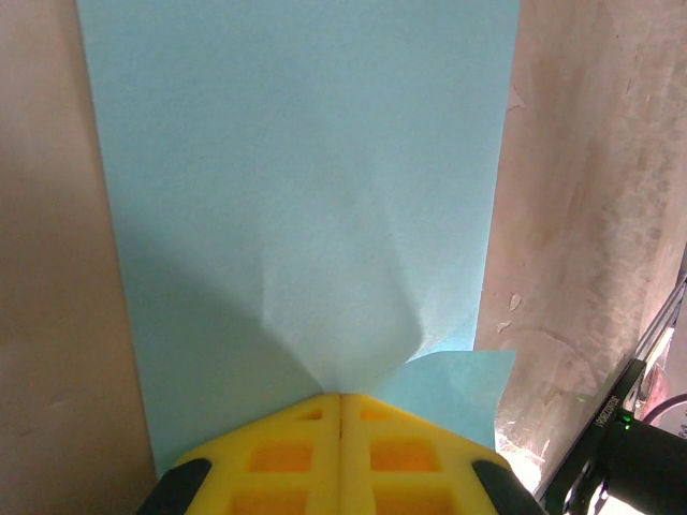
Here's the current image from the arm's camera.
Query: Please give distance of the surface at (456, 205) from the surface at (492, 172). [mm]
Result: 19 mm
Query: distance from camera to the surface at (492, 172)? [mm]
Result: 121 mm
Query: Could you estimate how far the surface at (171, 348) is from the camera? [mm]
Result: 65 mm
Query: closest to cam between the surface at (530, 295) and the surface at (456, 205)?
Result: the surface at (456, 205)
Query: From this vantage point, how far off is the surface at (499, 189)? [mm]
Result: 127 mm
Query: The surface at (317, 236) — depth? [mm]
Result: 80 mm
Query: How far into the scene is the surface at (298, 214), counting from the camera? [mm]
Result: 76 mm
